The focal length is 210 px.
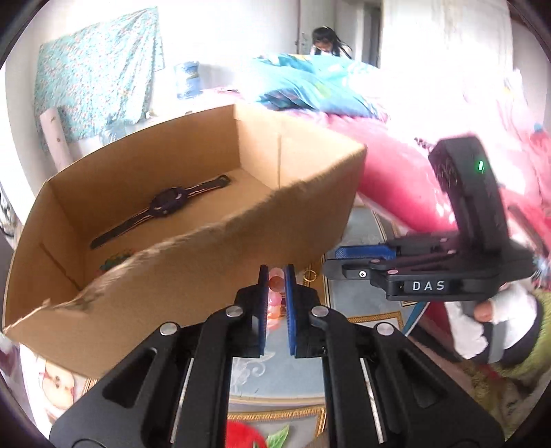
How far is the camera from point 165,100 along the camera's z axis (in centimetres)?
162.1

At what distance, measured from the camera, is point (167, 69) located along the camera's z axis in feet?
4.694

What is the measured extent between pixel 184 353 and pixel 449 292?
142 mm

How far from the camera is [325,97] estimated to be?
47.0 cm

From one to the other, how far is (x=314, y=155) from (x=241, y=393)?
232 mm

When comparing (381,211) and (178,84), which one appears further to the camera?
(178,84)

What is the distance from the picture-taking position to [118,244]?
21.8 centimetres

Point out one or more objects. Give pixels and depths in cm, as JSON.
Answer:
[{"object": "blue quilt", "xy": [310, 86], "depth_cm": 45.2}, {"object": "cardboard box", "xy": [193, 276], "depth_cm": 10.3}, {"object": "dark wristwatch", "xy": [169, 205], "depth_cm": 26.0}]

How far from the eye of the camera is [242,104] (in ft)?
0.885

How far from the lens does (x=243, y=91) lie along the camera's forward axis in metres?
0.524

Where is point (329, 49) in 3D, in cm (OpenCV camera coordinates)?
(44.6, -144.8, 132.5)

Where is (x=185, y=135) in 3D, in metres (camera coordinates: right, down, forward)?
(-0.134, -0.122, 0.271)

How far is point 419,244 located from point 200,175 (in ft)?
1.021

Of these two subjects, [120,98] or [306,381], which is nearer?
[306,381]

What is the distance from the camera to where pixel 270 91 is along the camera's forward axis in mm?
450

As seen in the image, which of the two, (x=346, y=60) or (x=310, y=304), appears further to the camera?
(x=346, y=60)

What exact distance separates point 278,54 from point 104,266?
30.12 inches

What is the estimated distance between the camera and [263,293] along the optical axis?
9.3 cm
